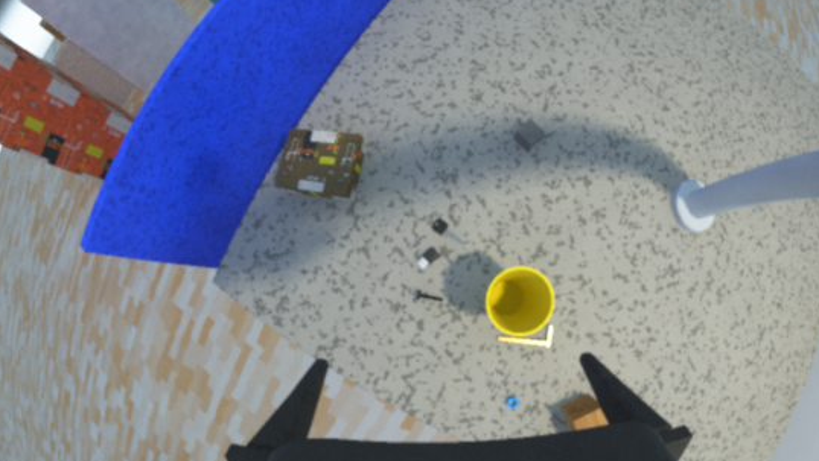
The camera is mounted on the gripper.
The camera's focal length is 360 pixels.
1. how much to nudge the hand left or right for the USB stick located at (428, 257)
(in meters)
0.011 meters to the left
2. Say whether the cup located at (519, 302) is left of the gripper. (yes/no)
no
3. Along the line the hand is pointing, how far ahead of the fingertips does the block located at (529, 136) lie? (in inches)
16.4 inches
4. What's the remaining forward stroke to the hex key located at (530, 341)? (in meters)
0.314 meters
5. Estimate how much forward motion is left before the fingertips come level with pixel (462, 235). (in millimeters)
393 millimeters
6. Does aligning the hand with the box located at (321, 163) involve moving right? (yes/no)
no
